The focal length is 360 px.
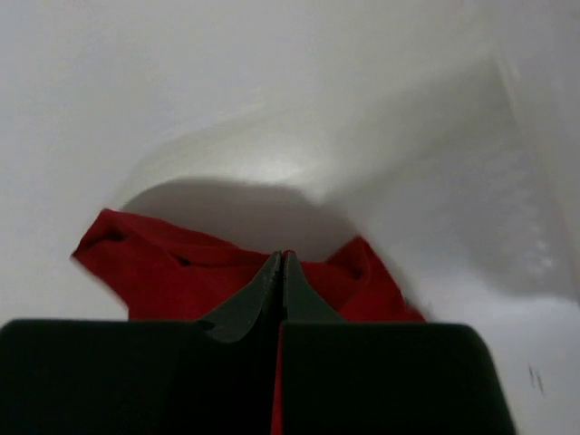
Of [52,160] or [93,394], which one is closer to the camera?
[93,394]

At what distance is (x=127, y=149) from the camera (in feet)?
0.69

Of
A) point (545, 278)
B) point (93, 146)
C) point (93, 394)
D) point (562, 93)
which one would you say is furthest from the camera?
point (93, 146)

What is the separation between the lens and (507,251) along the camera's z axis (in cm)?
18.7

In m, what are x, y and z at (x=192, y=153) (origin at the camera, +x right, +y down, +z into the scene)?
(-0.060, -0.035, 0.204)

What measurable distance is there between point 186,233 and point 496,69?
0.18 m

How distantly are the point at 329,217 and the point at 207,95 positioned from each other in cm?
9.4

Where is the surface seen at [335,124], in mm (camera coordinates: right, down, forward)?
(20, -47, 186)

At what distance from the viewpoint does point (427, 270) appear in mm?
197

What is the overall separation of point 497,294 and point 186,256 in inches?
6.92

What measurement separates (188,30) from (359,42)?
9.0cm

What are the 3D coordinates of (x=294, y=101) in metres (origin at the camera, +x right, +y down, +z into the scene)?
(-0.002, -0.060, 0.187)

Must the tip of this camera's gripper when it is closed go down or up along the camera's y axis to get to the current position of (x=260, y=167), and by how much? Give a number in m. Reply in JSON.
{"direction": "up", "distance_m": 0.046}

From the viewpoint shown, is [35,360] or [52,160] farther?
[52,160]

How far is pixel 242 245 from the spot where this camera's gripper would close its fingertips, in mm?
70

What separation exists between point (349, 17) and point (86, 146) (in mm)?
168

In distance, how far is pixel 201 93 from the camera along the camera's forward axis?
19.4cm

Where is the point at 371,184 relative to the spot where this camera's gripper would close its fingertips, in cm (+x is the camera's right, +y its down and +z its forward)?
(4.5, -3.5, 4.2)

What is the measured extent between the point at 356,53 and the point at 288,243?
108 mm

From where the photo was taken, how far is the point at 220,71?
0.620 ft

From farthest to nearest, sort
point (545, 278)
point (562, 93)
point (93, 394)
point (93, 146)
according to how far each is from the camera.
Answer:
point (93, 146) → point (545, 278) → point (562, 93) → point (93, 394)

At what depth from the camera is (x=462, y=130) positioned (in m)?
0.18

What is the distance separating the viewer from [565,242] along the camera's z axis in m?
0.18

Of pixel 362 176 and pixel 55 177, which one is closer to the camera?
pixel 362 176

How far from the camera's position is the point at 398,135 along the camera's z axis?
0.18 m

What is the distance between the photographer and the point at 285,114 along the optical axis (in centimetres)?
18.9

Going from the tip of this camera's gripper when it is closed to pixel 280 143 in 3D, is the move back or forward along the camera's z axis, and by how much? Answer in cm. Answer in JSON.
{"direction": "forward", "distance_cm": 4.4}
